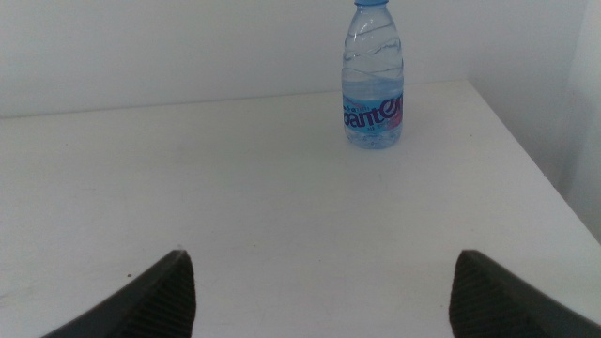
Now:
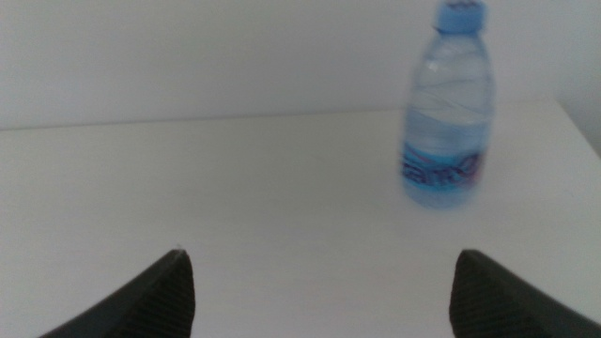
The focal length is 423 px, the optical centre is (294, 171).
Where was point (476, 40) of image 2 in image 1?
[386, 12]
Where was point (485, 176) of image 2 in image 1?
[408, 127]
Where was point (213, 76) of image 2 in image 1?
[192, 65]
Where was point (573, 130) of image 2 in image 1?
[477, 97]
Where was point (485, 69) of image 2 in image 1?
[393, 34]
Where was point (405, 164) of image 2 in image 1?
[345, 114]
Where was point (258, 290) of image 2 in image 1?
[234, 202]
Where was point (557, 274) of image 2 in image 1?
[453, 178]
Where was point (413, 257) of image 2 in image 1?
[351, 176]
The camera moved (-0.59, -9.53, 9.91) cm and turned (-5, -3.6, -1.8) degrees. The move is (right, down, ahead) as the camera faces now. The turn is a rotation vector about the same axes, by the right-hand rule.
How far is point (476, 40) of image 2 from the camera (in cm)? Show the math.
In image 1: (386, 12)
Lens distortion: small
Corrected for the turn = (386, 12) rotated by (5, 3.6, 1.8) degrees = (424, -31)
Disparity in y = -31 - 40 = -71 px
Pixels from centre = -31 - 171 = -202 px
Depth = (focal length * move down - pixels from centre * move ahead) / disparity = (423 * (-9.53) - (-202) * 9.91) / (-71) = (-4031.19 - (-2001.82)) / (-71) = -2029.37 / (-71) = 28.6 cm
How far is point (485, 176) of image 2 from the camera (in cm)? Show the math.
In image 1: (408, 127)
Lens distortion: small
Corrected for the turn = (408, 127) rotated by (5, 3.6, 1.8) degrees = (441, 92)
Disparity in y = 92 - 176 = -84 px
Pixels from centre = 92 - 171 = -79 px
Depth = (focal length * move down - pixels from centre * move ahead) / disparity = (423 * (-9.53) - (-79) * 9.91) / (-84) = (-4031.19 - (-782.89)) / (-84) = -3248.3 / (-84) = 38.7 cm
